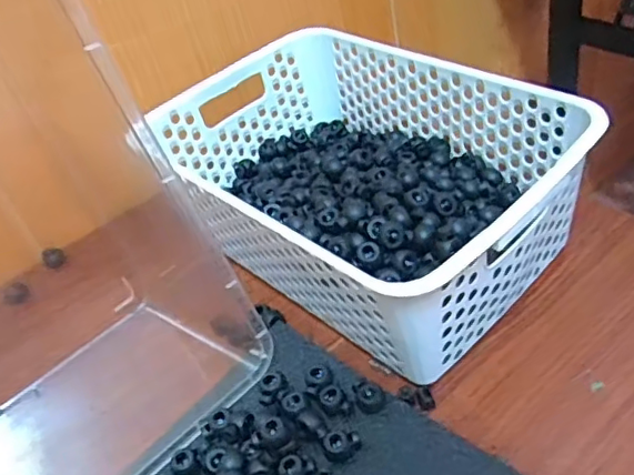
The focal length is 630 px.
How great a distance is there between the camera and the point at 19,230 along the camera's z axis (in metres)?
0.577

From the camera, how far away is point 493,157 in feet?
1.576

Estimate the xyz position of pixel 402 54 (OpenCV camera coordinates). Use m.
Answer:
(0.069, -0.146, 0.499)

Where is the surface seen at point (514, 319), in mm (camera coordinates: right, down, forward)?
(138, 57, 428)

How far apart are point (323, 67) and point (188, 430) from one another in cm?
33.9

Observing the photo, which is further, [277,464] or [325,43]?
[325,43]

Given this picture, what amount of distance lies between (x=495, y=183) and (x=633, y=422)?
0.634ft

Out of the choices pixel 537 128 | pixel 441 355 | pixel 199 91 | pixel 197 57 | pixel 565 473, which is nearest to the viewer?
pixel 565 473

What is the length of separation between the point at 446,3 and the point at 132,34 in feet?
1.222

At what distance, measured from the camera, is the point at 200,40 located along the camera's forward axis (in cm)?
59.8

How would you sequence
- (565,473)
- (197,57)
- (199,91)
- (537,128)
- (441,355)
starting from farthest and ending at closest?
(197,57), (199,91), (537,128), (441,355), (565,473)

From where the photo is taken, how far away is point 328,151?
53.9cm

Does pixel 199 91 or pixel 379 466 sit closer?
pixel 379 466

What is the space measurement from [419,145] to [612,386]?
0.238 m

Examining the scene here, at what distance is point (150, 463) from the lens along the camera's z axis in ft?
1.292

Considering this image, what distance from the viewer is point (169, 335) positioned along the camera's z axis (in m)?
0.488

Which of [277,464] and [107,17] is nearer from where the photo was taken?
[277,464]

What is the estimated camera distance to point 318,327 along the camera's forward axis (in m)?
0.462

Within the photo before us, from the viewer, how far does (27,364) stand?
537 millimetres

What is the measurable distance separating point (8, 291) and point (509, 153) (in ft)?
1.419

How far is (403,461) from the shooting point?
36.1 cm

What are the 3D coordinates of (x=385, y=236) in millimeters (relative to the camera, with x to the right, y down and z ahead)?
(43, 0, 389)

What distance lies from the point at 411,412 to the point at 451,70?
0.253 metres
